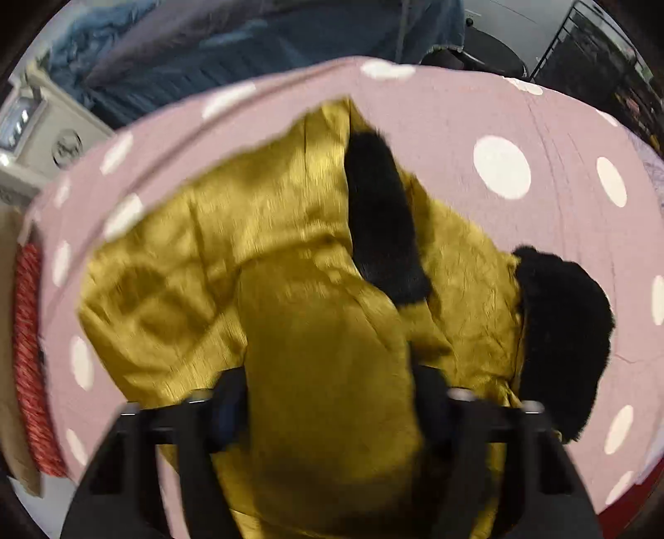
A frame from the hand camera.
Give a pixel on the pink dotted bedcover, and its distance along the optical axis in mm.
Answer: [518, 124], 192 millimeters
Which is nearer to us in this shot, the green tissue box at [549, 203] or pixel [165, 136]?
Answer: green tissue box not found
